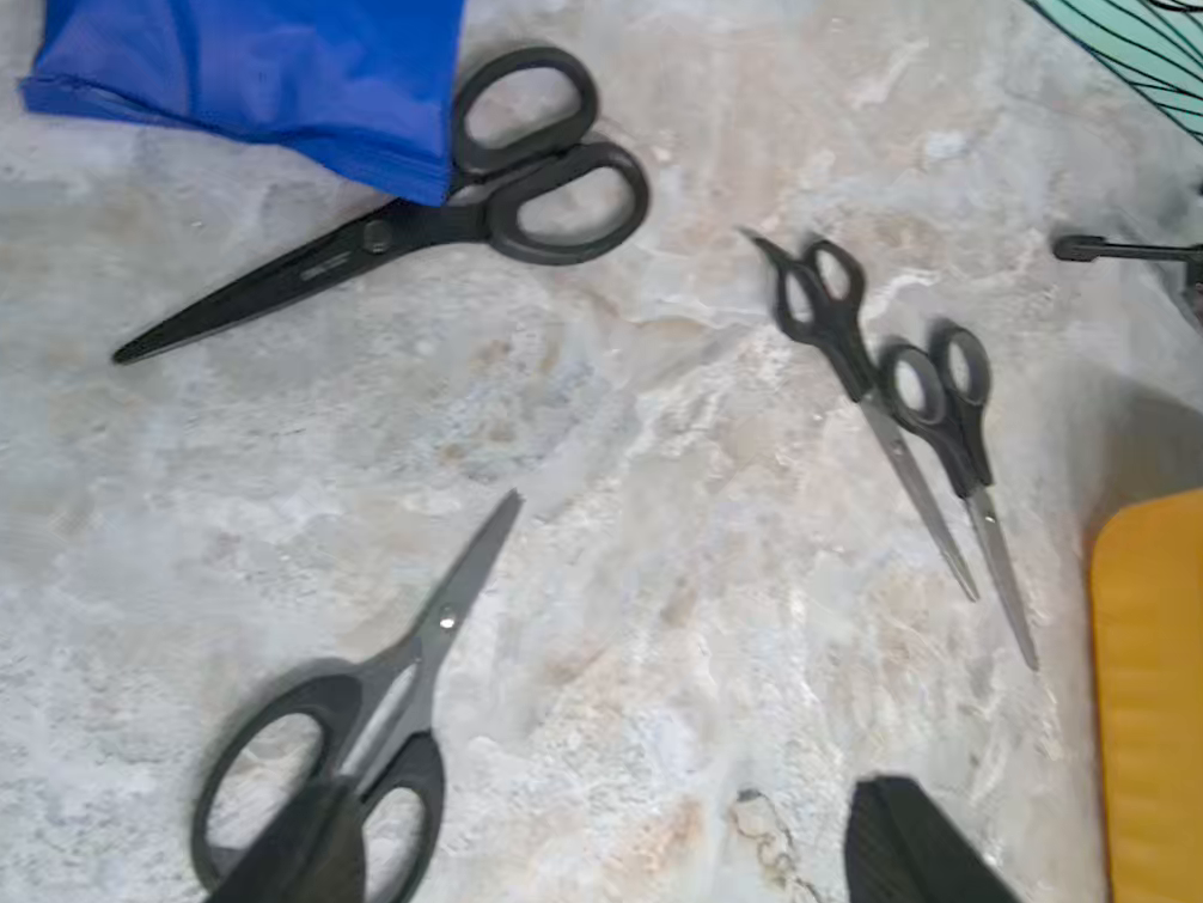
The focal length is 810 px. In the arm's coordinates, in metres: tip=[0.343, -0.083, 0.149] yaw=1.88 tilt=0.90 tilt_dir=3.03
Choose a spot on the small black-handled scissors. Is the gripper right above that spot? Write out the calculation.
Small black-handled scissors: at (530, 166)
Going straight down, the gripper lands at: (363, 731)
Error right in the picture ≈ 0.039 m
Error up in the picture ≈ 0.165 m
Picture right, in the arm's axes = (cos(yaw), sin(yaw)) = (cos(1.88), sin(1.88)) = (-0.304, 0.953)
Picture up, in the arm's axes = (-sin(yaw), cos(yaw)) = (-0.953, -0.304)
Move = error right × picture right + error up × picture up = 0.039 × (-0.304, 0.953) + 0.165 × (-0.953, -0.304) = (-0.169, -0.013) m
Goal = tip + move = (0.343, -0.083) + (-0.169, -0.013) = (0.174, -0.096) m
Length of the move = √((-0.169)² + (-0.013)²) = 0.169 m
Lined up (within 0.02 m)? 0.169 ≥ 0.02, so no
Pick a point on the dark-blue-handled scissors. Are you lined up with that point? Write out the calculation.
Dark-blue-handled scissors: at (945, 371)
Going straight down, the gripper lands at: (363, 731)
Error right in the picture ≈ 0.231 m
Error up in the picture ≈ 0.125 m
Picture right, in the arm's axes = (cos(yaw), sin(yaw)) = (cos(1.88), sin(1.88)) = (-0.304, 0.953)
Picture up, in the arm's axes = (-sin(yaw), cos(yaw)) = (-0.953, -0.304)
Move = error right × picture right + error up × picture up = 0.231 × (-0.304, 0.953) + 0.125 × (-0.953, -0.304) = (-0.189, 0.182) m
Goal = tip + move = (0.343, -0.083) + (-0.189, 0.182) = (0.154, 0.099) m
Length of the move = √((-0.189)² + 0.182²) = 0.262 m
Lined up (within 0.02 m)? 0.262 ≥ 0.02, so no
